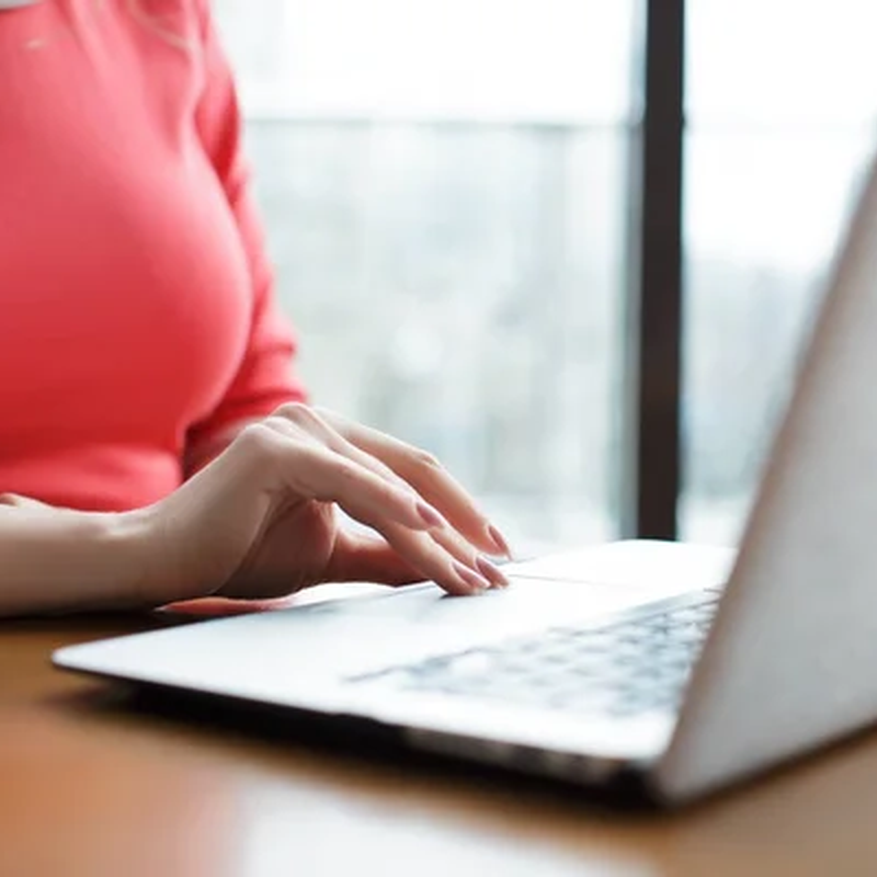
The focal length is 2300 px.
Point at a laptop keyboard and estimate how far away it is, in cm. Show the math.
Location: (577, 665)
Edge pixels: (389, 682), (704, 639)
Size in pixels = sqrt((704 - 389)^2 + (682 - 639)^2) = 318 px
Real size: about 11.5 cm
Depth = focal length * real size / size in pixels = 2300 * 11.5 / 318 = 83.2 cm
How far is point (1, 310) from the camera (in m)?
1.246
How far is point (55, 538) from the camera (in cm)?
103.2
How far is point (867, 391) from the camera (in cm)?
70.3
